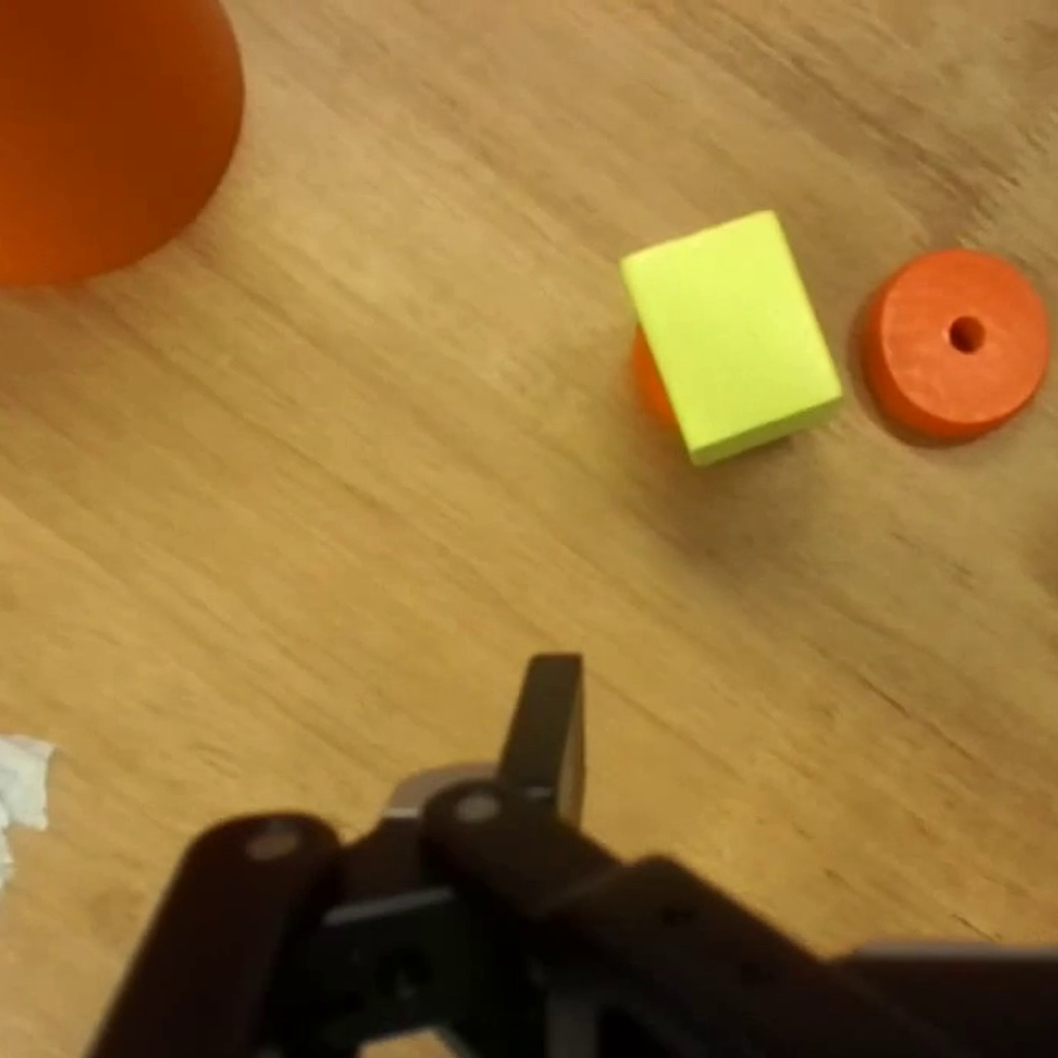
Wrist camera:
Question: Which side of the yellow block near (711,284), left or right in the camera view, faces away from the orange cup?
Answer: right

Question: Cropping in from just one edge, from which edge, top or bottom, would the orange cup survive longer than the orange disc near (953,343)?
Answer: bottom

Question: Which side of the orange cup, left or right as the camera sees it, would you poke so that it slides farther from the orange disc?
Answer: right

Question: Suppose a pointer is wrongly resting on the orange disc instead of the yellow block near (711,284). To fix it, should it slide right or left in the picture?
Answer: left

